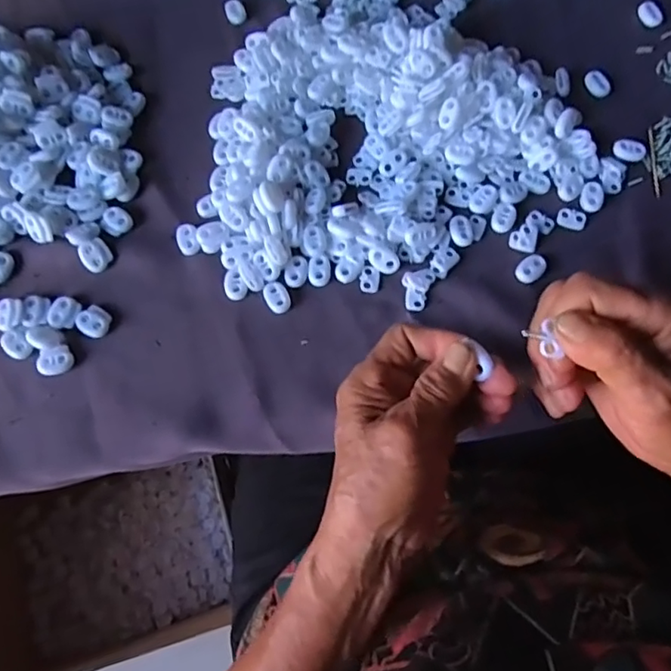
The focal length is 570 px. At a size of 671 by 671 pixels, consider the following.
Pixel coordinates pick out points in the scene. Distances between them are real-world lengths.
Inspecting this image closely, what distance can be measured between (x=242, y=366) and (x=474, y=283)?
0.536 feet

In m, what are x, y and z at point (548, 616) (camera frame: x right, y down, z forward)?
(0.097, 0.128, 0.258)

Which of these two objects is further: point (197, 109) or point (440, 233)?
point (197, 109)

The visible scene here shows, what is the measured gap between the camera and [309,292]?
1.245 feet

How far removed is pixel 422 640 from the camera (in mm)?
260

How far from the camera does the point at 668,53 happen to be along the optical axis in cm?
44.5

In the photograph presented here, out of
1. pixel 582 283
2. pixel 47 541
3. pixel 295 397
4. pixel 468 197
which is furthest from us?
pixel 47 541

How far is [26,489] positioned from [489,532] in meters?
0.272

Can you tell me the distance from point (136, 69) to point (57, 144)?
0.303 feet

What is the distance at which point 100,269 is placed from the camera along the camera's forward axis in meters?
0.385

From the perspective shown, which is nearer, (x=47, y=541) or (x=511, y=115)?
(x=511, y=115)

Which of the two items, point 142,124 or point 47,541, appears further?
point 47,541

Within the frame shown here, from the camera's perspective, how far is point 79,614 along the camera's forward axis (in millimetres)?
799

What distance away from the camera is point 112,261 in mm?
388

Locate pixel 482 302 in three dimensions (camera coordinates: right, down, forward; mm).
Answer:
(97, -22, 376)

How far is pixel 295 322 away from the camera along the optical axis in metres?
0.374

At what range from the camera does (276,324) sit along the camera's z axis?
37.3cm

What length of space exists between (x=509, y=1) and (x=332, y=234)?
0.843 ft

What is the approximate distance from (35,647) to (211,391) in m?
0.686

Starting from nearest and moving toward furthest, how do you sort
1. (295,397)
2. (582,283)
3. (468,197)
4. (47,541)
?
(582,283)
(295,397)
(468,197)
(47,541)

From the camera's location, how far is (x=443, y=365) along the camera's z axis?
275 millimetres

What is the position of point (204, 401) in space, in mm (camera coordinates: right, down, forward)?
(-82, 42, 357)

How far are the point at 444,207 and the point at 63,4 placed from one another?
35.7cm
